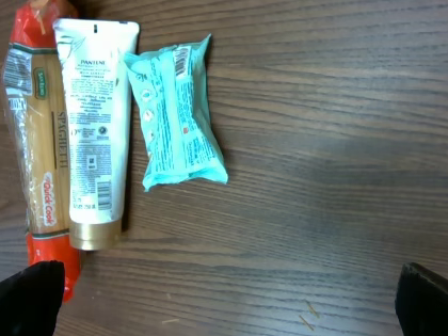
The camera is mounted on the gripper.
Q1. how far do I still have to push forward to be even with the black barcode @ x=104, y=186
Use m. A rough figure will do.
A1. Around 0.20 m

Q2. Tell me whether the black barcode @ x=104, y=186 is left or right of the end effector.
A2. Left

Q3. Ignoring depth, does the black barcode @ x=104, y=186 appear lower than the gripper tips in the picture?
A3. No

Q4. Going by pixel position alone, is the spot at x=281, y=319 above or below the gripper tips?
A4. Below

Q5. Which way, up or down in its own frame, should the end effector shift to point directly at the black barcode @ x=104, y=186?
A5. Down

